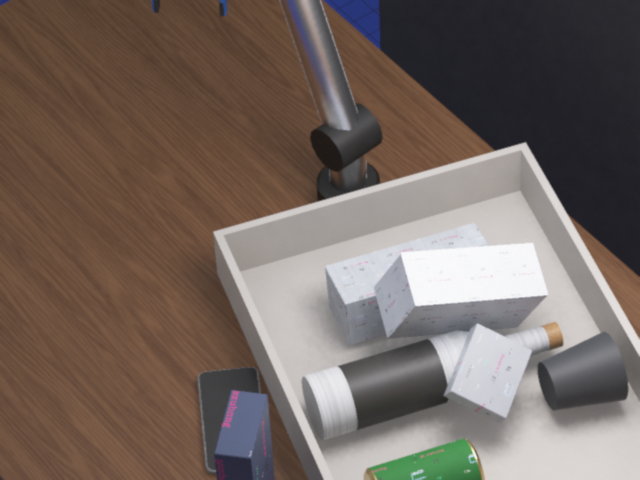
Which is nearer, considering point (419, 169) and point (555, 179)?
point (419, 169)

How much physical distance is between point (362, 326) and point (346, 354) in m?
0.041

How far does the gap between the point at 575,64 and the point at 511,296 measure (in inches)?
29.43

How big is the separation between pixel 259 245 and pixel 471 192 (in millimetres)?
273

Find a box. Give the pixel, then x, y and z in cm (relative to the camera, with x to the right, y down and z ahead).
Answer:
(460, 290), at (15.7, 5.7, 293.4)

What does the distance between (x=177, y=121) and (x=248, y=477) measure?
2.280ft

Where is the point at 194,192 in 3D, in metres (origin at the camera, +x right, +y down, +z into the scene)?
(-0.156, -0.059, 3.252)

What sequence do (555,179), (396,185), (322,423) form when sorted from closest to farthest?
(322,423) → (396,185) → (555,179)

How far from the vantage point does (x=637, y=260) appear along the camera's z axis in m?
3.744

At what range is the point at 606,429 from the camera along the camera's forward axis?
9.758ft

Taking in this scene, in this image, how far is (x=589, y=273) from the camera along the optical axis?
3047 millimetres

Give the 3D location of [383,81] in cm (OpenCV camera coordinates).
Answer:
(8.2, -20.4, 337.1)

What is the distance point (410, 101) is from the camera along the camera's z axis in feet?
10.972

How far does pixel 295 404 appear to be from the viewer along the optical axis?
2924 millimetres

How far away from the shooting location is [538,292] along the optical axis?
2.969 meters

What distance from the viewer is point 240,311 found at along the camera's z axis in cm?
307.4

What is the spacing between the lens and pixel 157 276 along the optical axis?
3.160 m

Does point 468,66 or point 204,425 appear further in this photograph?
point 468,66
